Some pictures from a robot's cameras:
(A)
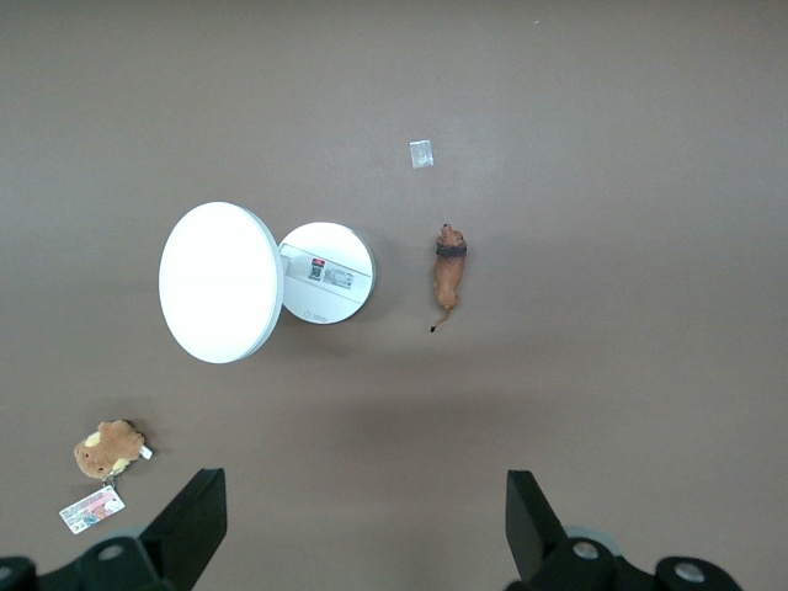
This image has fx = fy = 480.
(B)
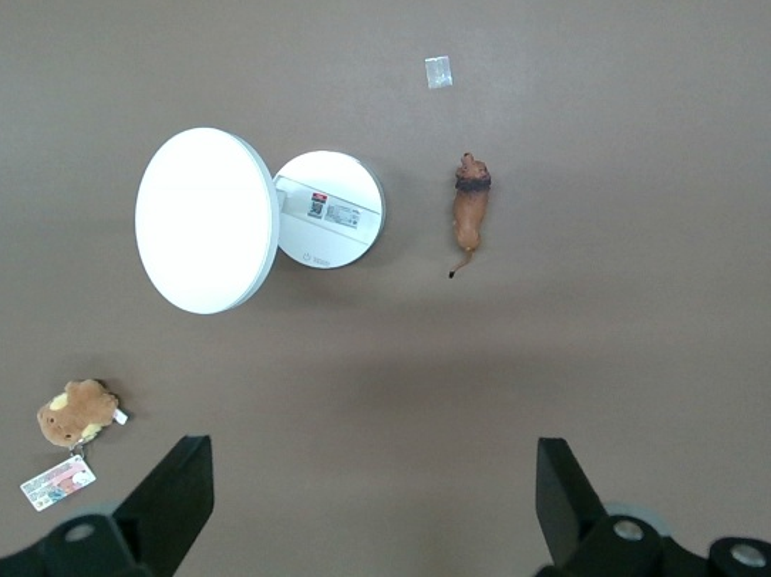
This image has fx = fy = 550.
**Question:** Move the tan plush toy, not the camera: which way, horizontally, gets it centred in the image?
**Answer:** right

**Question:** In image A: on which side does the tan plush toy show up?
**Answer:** left

